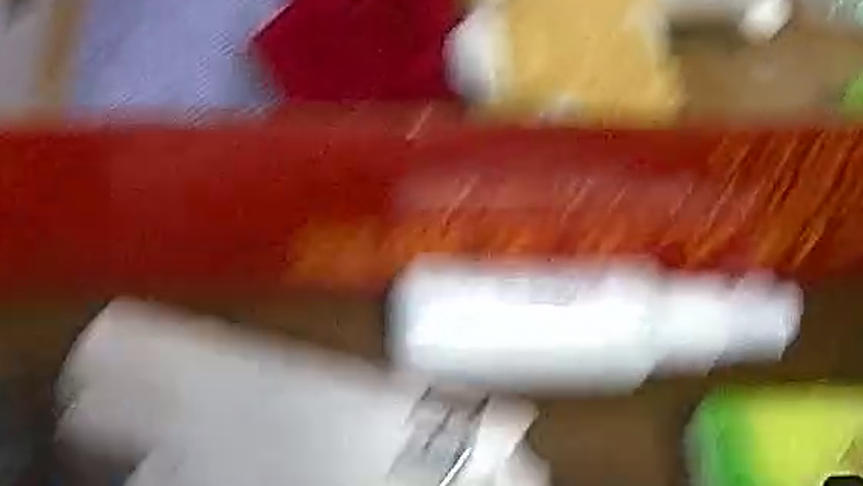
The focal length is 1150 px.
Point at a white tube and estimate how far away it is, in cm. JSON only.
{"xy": [594, 325], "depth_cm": 26.4}
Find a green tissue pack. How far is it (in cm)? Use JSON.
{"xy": [762, 480], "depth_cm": 24.4}
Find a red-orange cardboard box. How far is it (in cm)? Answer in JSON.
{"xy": [533, 202], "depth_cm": 26.0}
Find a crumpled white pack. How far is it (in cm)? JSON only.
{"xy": [300, 476], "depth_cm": 22.3}
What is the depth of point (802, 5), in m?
0.377
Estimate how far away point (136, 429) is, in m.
0.228
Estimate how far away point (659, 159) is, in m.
0.252
